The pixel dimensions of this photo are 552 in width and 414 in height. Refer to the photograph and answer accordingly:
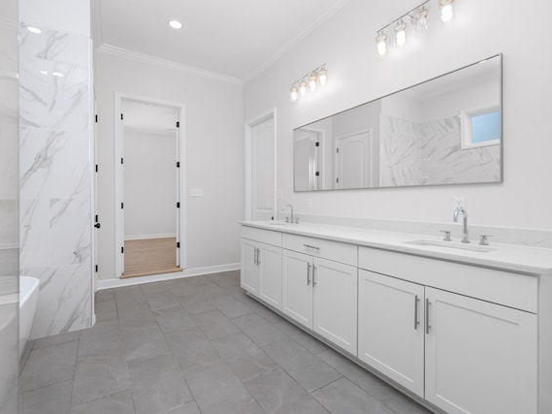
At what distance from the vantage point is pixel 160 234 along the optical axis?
25.0ft

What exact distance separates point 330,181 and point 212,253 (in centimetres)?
223

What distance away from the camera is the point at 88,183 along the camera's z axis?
7.86 feet

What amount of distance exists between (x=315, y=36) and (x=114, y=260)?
347cm

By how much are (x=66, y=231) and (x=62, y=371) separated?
1.08 meters

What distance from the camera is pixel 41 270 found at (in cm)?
225

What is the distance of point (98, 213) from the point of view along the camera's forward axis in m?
3.39

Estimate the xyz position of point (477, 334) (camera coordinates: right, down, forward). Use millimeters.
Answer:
(850, 535, 1215)

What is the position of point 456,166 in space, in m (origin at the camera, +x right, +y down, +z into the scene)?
(1.13, -0.26, 1.81)

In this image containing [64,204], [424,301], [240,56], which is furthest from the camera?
[240,56]

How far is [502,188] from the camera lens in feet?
5.32

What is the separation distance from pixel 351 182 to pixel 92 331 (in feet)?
8.25

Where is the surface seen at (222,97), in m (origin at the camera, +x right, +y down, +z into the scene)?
(-0.81, -1.66, 4.33)

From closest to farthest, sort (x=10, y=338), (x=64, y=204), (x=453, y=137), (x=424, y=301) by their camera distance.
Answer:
(x=10, y=338) < (x=424, y=301) < (x=453, y=137) < (x=64, y=204)

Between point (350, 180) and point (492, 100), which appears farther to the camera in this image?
point (350, 180)

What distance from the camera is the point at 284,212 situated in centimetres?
349

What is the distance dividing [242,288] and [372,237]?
75.7 inches

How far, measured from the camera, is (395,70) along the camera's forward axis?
219 centimetres

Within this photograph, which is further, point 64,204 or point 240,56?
point 240,56

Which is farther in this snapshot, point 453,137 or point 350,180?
point 350,180

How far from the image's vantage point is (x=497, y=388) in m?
1.16

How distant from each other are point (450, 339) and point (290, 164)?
8.14 feet

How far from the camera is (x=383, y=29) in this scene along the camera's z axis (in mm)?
2257
